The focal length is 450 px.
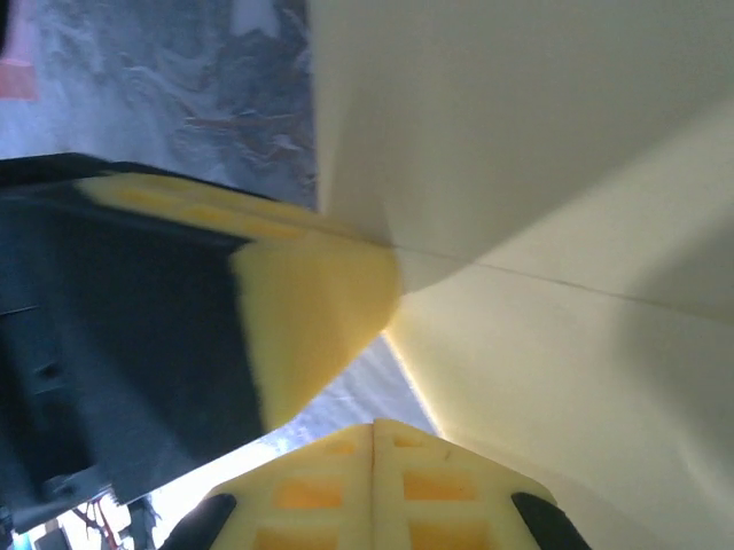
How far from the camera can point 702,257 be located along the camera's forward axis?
6.2cm

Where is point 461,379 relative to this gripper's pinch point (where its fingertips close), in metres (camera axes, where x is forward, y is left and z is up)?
(0.003, -0.019, 0.013)

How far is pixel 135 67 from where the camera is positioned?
178 millimetres

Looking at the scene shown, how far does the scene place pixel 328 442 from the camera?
8.1 centimetres

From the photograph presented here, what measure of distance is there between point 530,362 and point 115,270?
0.073 meters

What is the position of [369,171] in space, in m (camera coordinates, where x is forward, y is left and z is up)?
(0.102, 0.000, 0.024)

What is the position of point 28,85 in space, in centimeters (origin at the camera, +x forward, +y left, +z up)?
(30.4, 23.3, 13.1)

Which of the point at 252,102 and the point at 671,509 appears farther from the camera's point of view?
the point at 252,102

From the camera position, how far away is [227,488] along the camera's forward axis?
2.61 inches

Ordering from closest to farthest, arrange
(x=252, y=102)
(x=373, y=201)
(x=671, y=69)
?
(x=671, y=69) < (x=373, y=201) < (x=252, y=102)

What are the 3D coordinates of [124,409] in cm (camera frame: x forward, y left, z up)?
(7.6, 4.2, -2.3)

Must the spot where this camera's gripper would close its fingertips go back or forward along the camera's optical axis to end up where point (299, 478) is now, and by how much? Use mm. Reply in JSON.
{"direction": "back", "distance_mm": 22}

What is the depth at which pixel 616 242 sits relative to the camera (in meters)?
0.069

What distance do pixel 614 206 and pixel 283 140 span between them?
0.085 meters

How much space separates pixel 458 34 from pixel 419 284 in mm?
50

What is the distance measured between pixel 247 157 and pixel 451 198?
0.074 m

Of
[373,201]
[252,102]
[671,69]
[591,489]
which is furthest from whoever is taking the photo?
[252,102]

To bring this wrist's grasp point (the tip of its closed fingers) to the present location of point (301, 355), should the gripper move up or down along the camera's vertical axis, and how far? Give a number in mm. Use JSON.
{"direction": "up", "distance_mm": 21}

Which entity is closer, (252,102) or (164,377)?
(164,377)

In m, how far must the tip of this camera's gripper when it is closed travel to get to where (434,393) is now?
0.019

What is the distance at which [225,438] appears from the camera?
0.264ft

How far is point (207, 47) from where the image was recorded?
13.9 centimetres

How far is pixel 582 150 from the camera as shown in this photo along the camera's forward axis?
7.0 cm

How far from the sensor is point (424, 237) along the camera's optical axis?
0.095 m

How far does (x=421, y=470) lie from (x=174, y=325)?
4.6cm

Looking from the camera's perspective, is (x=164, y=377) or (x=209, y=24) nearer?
(x=164, y=377)

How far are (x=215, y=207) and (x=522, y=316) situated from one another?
0.210ft
